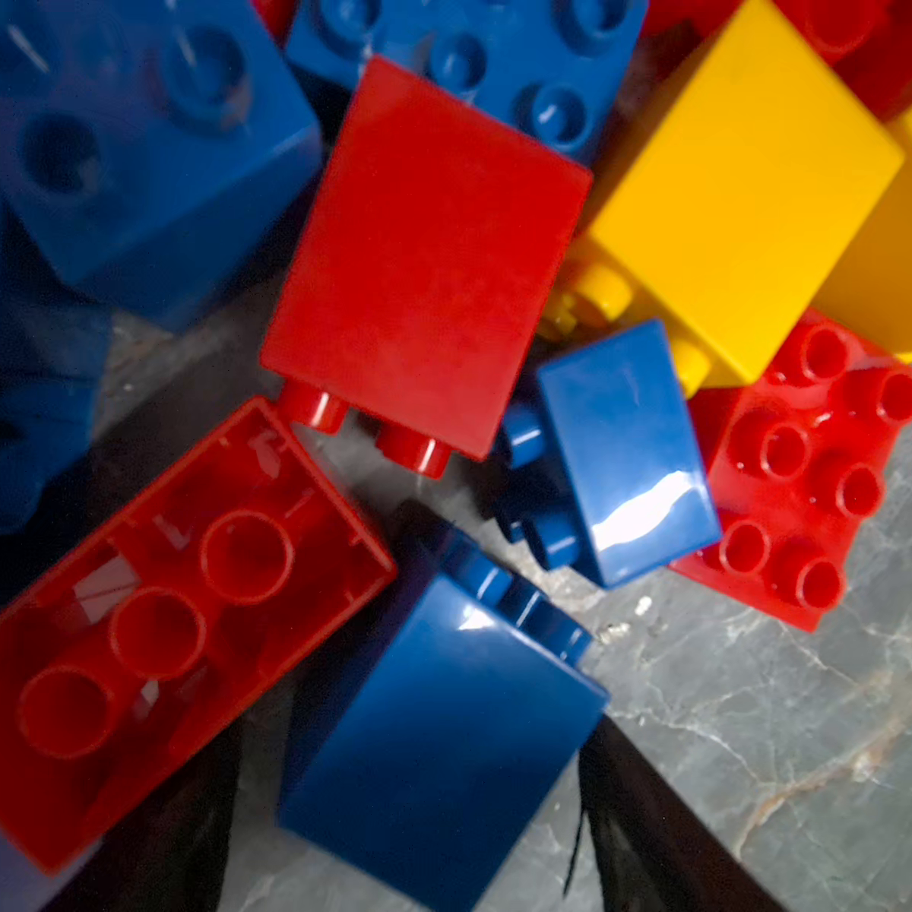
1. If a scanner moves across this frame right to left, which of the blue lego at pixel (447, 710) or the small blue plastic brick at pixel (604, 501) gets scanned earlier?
the small blue plastic brick
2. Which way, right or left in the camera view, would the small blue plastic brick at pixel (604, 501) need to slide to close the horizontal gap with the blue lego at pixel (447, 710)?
left
